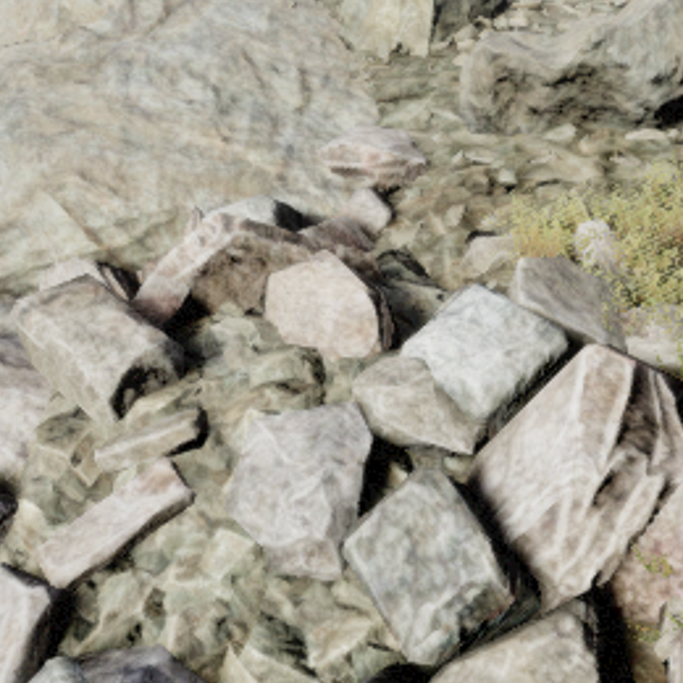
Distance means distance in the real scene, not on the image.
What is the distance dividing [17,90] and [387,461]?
313cm

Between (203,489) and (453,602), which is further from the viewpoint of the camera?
(203,489)

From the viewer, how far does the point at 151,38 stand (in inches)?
211

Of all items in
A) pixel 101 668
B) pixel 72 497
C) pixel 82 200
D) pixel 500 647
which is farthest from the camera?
pixel 82 200

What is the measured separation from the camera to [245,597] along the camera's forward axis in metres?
2.42

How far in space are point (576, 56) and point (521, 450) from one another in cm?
216

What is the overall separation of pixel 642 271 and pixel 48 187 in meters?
2.63

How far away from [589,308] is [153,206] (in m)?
2.00

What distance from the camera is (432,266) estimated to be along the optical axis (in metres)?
3.70

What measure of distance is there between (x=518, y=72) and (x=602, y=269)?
1.19 meters

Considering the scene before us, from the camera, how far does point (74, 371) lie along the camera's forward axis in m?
2.86

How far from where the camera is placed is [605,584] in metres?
2.18

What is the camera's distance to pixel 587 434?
212 centimetres

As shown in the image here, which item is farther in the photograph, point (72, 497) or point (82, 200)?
point (82, 200)

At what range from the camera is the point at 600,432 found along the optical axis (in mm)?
2113

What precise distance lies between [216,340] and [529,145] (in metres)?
1.90

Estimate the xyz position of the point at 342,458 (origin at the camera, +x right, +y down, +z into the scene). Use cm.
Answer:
(1, 35, 246)

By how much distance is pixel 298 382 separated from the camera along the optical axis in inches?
114

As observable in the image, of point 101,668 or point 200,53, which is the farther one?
point 200,53

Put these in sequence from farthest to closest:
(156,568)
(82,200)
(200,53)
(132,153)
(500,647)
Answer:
(200,53)
(132,153)
(82,200)
(156,568)
(500,647)

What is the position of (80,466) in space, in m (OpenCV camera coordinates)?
(-0.86, 0.43, 2.82)

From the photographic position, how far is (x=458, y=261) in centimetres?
365

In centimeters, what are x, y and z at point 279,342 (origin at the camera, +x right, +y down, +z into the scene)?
(-22, 2, 310)
